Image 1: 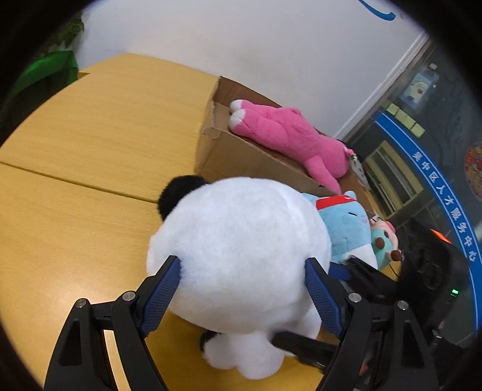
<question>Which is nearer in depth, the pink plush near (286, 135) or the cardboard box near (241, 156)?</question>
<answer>the cardboard box</answer>
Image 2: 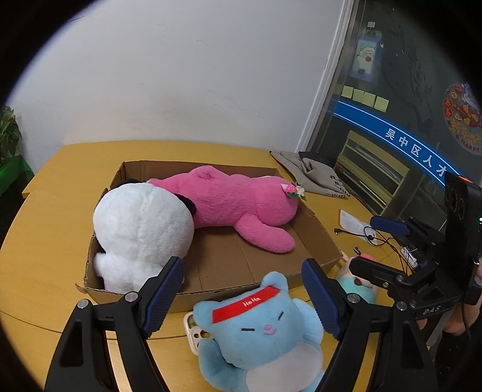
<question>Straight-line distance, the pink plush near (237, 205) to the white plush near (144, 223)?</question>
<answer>19.6cm</answer>
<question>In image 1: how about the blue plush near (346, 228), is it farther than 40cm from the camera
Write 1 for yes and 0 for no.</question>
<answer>0</answer>
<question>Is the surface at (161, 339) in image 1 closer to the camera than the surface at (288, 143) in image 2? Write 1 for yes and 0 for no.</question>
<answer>1</answer>
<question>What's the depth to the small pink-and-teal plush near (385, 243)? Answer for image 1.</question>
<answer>30.8cm</answer>
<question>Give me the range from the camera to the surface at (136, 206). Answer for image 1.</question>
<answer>19.3cm</answer>
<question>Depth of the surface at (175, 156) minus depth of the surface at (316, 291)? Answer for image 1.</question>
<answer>17.9cm</answer>
